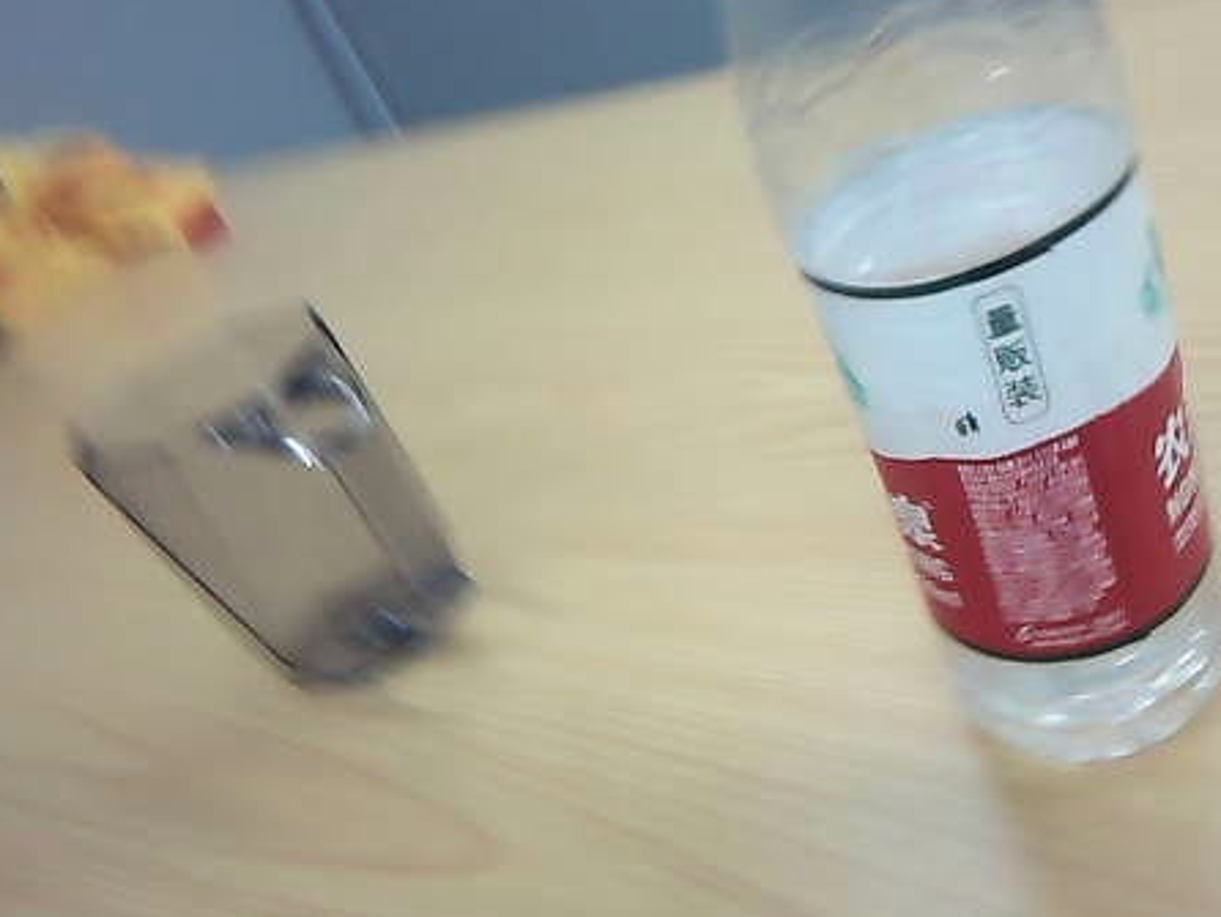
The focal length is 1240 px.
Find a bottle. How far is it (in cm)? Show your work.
Pixel: (934, 108)
Endpoints: (822, 321), (1156, 238)
Size in the image = √((1156 − 822)² + (321 − 238)²) = 344 px
Physical size ≈ 6.1 cm
Depth = focal length × physical size / size in the image = 1240 × 6.1 / 344 = 22.0 cm
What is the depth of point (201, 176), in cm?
105.9
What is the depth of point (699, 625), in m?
0.361
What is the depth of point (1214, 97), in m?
0.524
